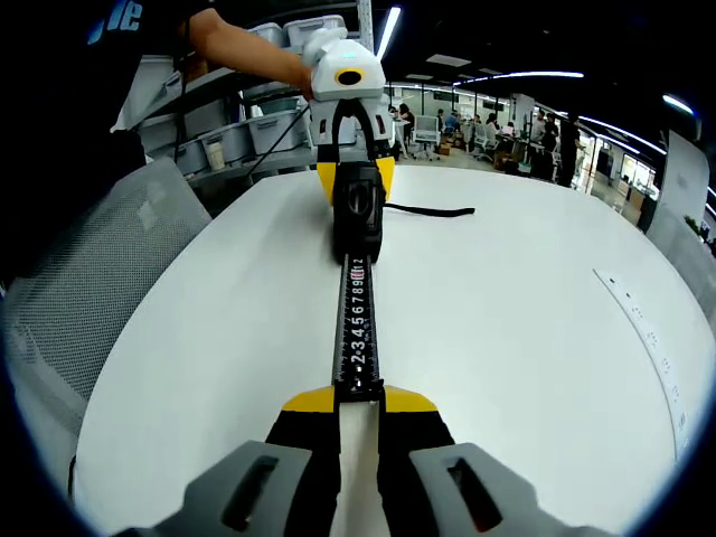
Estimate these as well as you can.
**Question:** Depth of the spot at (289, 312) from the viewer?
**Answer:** 179 millimeters

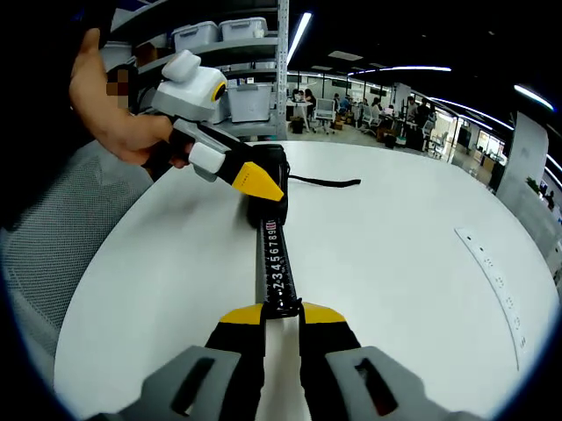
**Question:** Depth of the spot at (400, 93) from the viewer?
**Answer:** 4201 millimeters

